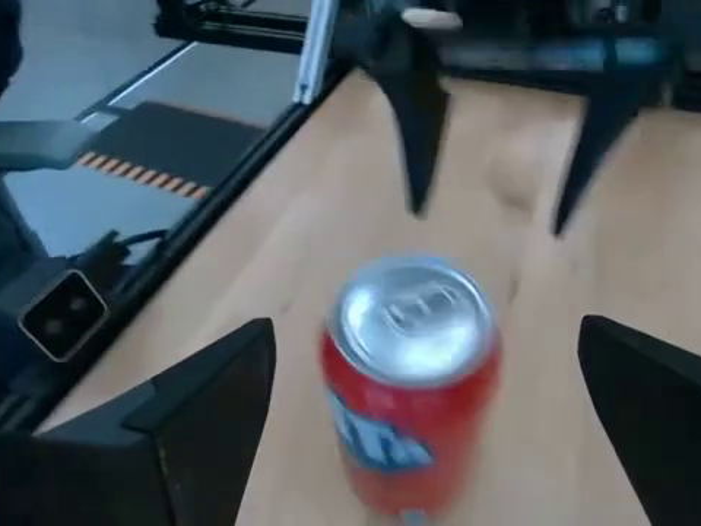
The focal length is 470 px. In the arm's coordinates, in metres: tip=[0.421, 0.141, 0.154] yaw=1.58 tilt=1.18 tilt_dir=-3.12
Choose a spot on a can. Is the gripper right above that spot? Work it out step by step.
Can: at (411, 383)
Going straight down, the gripper lands: below the picture
Error right in the picture ≈ -0.002 m
Error up in the picture ≈ 0.013 m
Picture right, in the arm's axes = (cos(yaw), sin(yaw)) = (cos(1.58), sin(1.58)) = (-0.009, 1.000)
Picture up, in the arm's axes = (-sin(yaw), cos(yaw)) = (-1.000, -0.009)
Move = error right · picture right + error up · picture up = -0.002 · (-0.009, 1.000) + 0.013 · (-1.000, -0.009) = (-0.013, -0.002) m
Target = tip + move = (0.421, 0.141) + (-0.013, -0.002) = (0.408, 0.139) m
Distance to move = √((-0.013)² + (-0.002)²) = 0.013 m
Lined up (within 0.02 m)? 0.013 < 0.02, so yes
